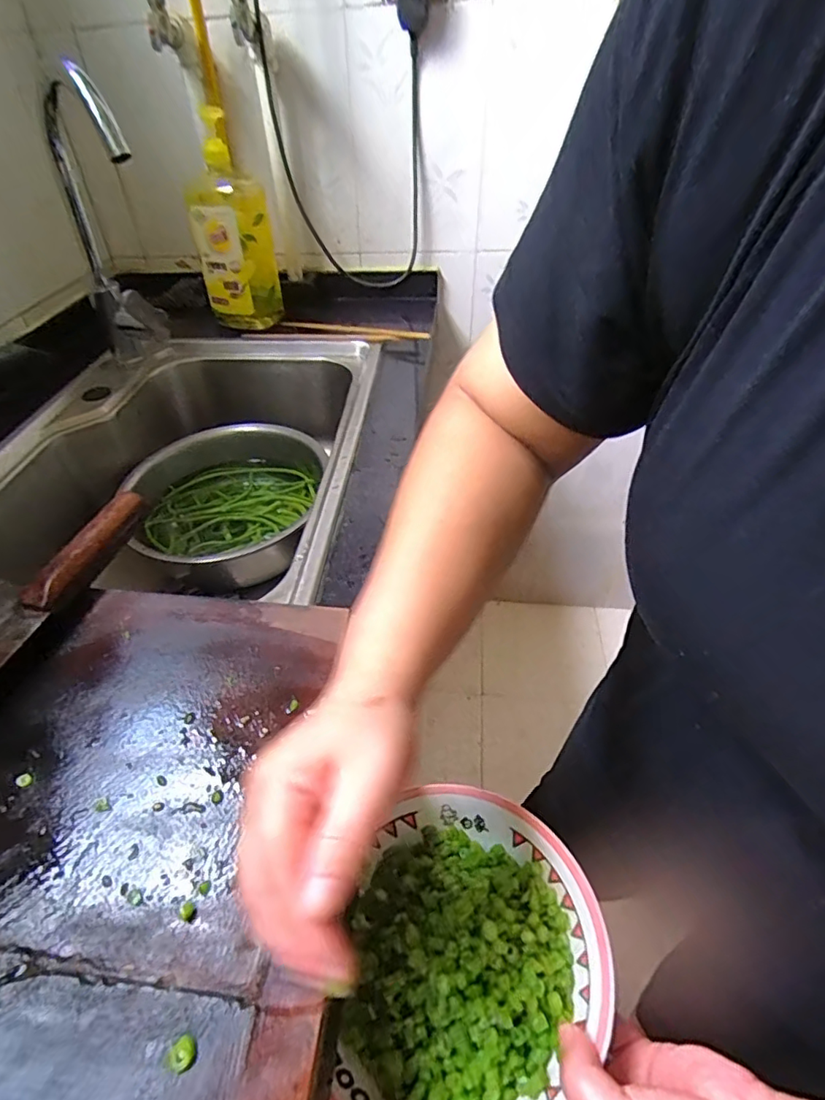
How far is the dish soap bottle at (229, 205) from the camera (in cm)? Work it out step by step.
Edges: (208, 104), (249, 331)
Actual size ≈ 34.6 cm
Size in pixels = √((249 - 208)² + (331 - 104)²) = 231 px
Focal length ≈ 540 px
Depth = focal length · actual size / size in pixels = 540 · 34.6 / 231 = 80.9 cm
